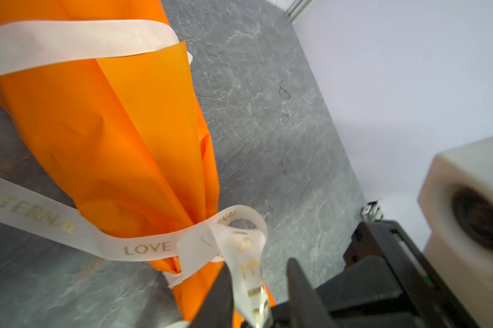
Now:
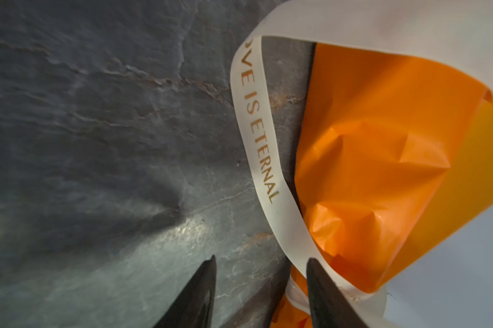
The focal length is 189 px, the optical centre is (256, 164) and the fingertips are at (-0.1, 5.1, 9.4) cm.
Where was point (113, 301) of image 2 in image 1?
out of view
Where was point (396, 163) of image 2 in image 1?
[84, 138]
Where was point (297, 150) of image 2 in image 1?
[54, 181]
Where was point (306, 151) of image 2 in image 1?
[52, 176]
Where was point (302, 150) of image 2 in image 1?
[52, 178]
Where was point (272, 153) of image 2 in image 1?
[38, 202]
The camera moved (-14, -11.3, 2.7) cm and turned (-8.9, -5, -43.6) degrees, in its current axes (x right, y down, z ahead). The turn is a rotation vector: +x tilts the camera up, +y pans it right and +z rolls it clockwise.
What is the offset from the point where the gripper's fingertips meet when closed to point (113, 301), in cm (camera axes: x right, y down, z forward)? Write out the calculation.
Same point in image 1: out of view, so can't triangulate
Depth by eye ≈ 9.8 cm
Right of the camera ≈ -7.4 cm
Down from the camera ≈ 6.7 cm
From the fingertips = (right, down, depth) - fingertips = (-7.4, 6.7, 9.8) - (-0.1, 5.1, 9.4) = (-7.3, 1.6, 0.4) cm
Between the fingers? no
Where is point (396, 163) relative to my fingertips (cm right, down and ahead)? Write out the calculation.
Same point in image 1: (84, 138)
Lens distortion: small
With the camera's turn undone = (84, 138) rotated by (8.9, 5, 43.6) degrees = (174, 3)
Parallax in x = 174 - 396 = -222 px
Pixels from centre = 174 - 256 = -82 px
Depth = (focal length × move right - pixels from centre × move ahead) / parallax = (189 × (-14) - (-82) × 2.7) / (-222) = (-2646 - (-221.4)) / (-222) = -2424.6 / (-222) = 10.9 cm
Right of the camera = (x - centre x) × depth / focal length = (396 - 256) × 10.9 / 189 = 8.1 cm
Down from the camera = (y - centre y) × depth / focal length = (163 - 164) × 10.9 / 189 = -0.1 cm
From the fingertips = (right, down, depth) - fingertips = (8.1, -0.1, 10.9) - (-0.1, 5.1, 9.4) = (8.2, -5.2, 1.5) cm
Between the fingers? no
